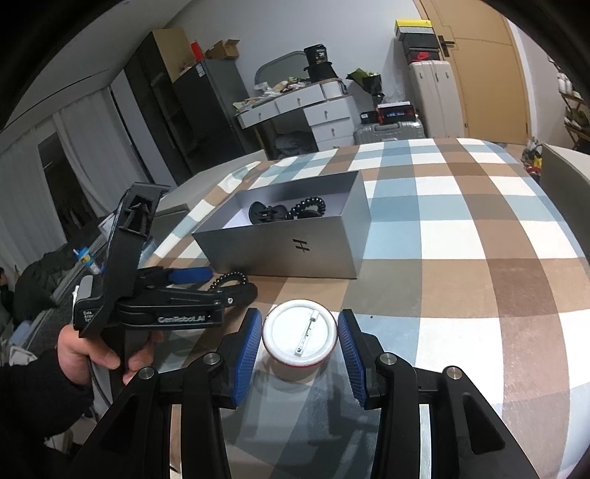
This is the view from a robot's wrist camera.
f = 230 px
**Question:** Give the 3D distance separating point [220, 279] and point [205, 118]. In inches, please. A rough figure will do. Spell it out.
**Answer:** eighty-six inches

**Question:** Depth of point [479, 321] from the viewer? In inches, please. A rough figure will do. Spell it out.
**Answer:** five inches

**Question:** Depth reading at point [477, 230]? In inches, please. A rough figure will do. Spell it out.
**Answer:** seven inches

**Question:** camera distance: point [278, 87] less than point [229, 336]?
**Answer:** nope

**Question:** Judging from the image, how far is point [479, 321] from point [278, 87]? In inches, please. A rough figure will do. Spell it out.
**Answer:** eighty inches

**Question:** which of point [220, 116] and point [220, 279] does the camera see from farther away
**Answer:** point [220, 116]

**Question:** What's the distance from my viewpoint to point [205, 118]? In inches, please. A rough figure will do. Spell it out.
**Answer:** sixty-nine inches

